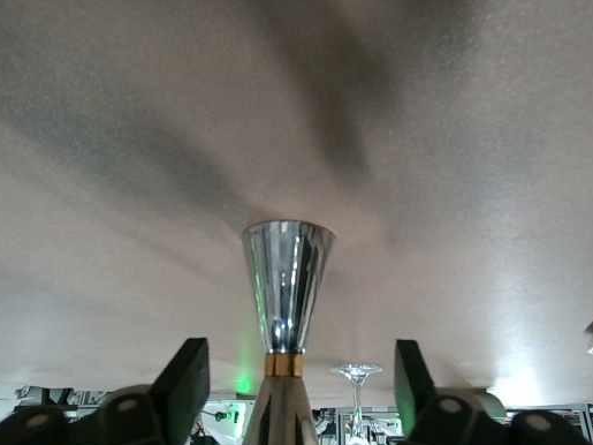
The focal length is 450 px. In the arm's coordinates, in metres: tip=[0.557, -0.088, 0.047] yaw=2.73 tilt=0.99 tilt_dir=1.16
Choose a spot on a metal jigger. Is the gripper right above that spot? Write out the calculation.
Metal jigger: at (284, 250)
Spot straight below the gripper: (300, 375)
Gap right in the picture ≈ -0.005 m
Gap up in the picture ≈ 0.012 m
Picture right, in the arm's axes = (cos(yaw), sin(yaw)) = (cos(2.73), sin(2.73)) = (-0.916, 0.400)
Picture up, in the arm's axes = (-sin(yaw), cos(yaw)) = (-0.400, -0.916)
Move = gap right × picture right + gap up × picture up = -0.005 × (-0.916, 0.400) + 0.012 × (-0.400, -0.916) = (0.000, -0.013) m
New position = tip + move = (0.557, -0.088) + (0.000, -0.013) = (0.557, -0.101) m
Distance to move = √(0.000² + (-0.013)²) = 0.013 m
Lined up (within 0.02 m)? 0.013 < 0.02, so yes
